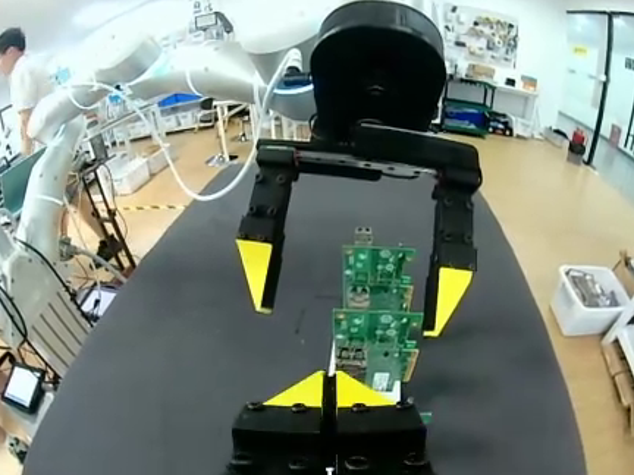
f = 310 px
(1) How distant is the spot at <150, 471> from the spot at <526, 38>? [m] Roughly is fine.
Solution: 5.07 m.
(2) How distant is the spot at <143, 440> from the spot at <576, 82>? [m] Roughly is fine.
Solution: 5.25 m.
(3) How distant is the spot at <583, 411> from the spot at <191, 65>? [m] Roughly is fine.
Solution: 1.59 m.
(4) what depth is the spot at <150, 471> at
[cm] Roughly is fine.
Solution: 22 cm.
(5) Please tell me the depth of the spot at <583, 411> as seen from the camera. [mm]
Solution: 732 mm.
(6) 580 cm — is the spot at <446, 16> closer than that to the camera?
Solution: Yes.
